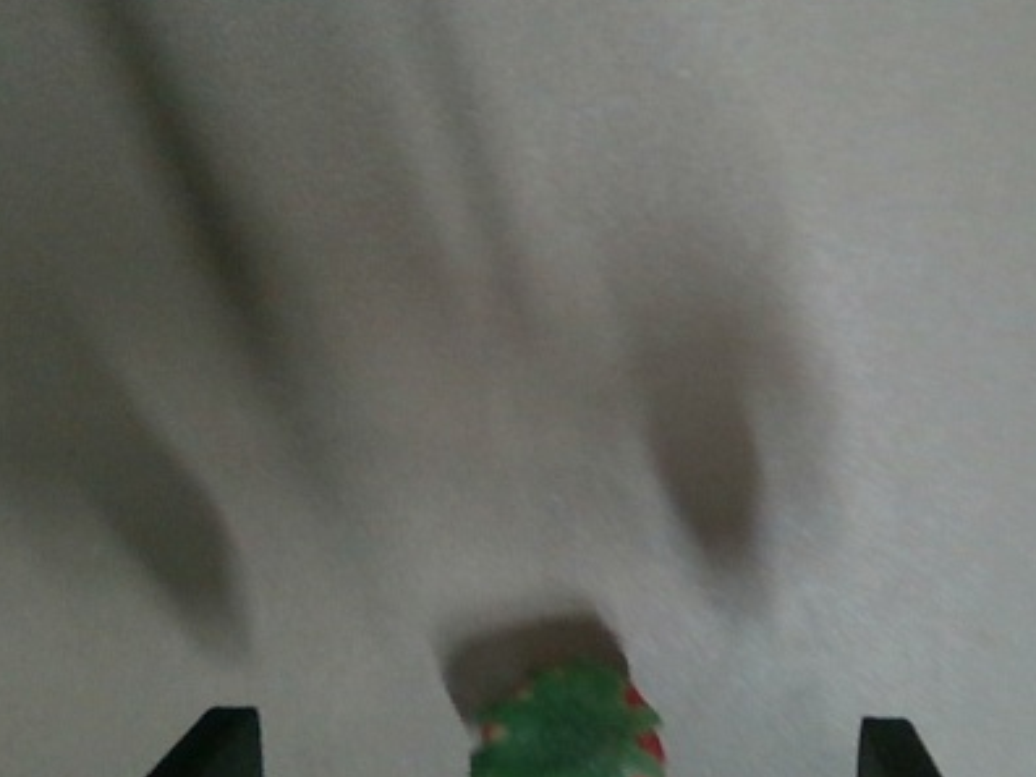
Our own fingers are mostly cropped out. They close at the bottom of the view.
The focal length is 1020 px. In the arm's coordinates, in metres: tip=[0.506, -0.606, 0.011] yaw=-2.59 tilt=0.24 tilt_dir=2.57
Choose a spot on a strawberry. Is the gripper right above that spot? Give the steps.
Strawberry: at (569, 759)
Spot straight below the gripper: (562, 773)
Offset right in the picture ≈ 0.001 m
Offset up in the picture ≈ 0.002 m
Picture right, in the arm's axes = (cos(yaw), sin(yaw)) = (cos(-2.59), sin(-2.59)) = (-0.852, -0.524)
Picture up, in the arm's axes = (-sin(yaw), cos(yaw)) = (0.524, -0.852)
Move = offset right × picture right + offset up × picture up = 0.001 × (-0.852, -0.524) + 0.002 × (0.524, -0.852) = (0.000, -0.002) m
Goal = tip + move = (0.506, -0.606) + (0.000, -0.002) = (0.506, -0.608) m
Distance to move = √(0.000² + (-0.002)²) = 0.002 m
Lined up (within 0.02 m)? 0.002 < 0.02, so yes
